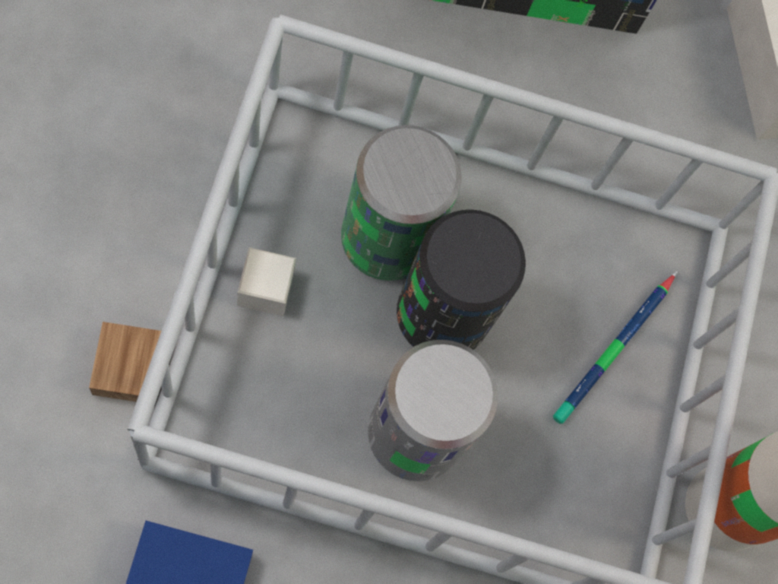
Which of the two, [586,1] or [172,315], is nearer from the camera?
[172,315]

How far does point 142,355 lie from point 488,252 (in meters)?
0.24

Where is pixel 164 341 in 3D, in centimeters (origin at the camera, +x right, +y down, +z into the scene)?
(-13.2, 2.9, 78.2)

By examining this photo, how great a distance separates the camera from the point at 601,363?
3.007 feet

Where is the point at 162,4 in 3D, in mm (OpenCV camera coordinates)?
(-166, -210, 969)

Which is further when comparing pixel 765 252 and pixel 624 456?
pixel 624 456

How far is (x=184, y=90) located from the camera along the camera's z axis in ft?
3.12

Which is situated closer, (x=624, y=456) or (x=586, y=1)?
(x=624, y=456)

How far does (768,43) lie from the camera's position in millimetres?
961

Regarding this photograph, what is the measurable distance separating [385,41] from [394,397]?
32.2 centimetres

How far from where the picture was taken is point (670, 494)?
2.925ft

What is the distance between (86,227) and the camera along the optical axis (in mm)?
912

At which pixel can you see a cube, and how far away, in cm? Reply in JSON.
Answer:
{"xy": [266, 281], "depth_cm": 88.1}

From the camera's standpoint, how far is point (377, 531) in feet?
2.82

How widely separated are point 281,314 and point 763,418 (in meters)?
0.34

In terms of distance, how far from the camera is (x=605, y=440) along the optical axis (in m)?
0.91

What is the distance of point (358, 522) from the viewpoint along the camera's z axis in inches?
32.90

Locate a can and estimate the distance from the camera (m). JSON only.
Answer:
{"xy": [460, 279], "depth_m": 0.802}

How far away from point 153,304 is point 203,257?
11.2 cm
